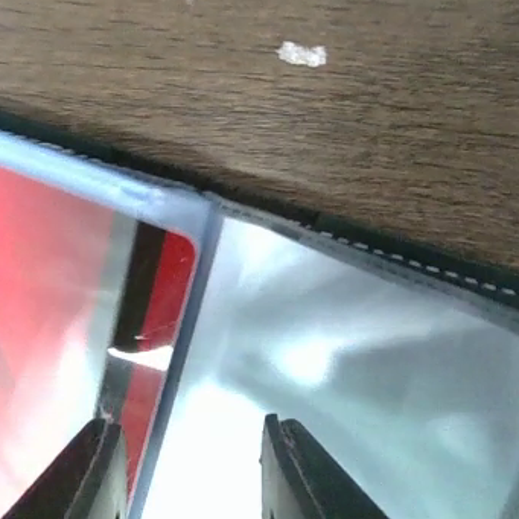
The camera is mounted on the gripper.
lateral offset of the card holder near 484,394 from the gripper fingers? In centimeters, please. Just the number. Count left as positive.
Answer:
-4.8
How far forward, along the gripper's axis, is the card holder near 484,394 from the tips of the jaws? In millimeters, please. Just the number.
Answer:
6
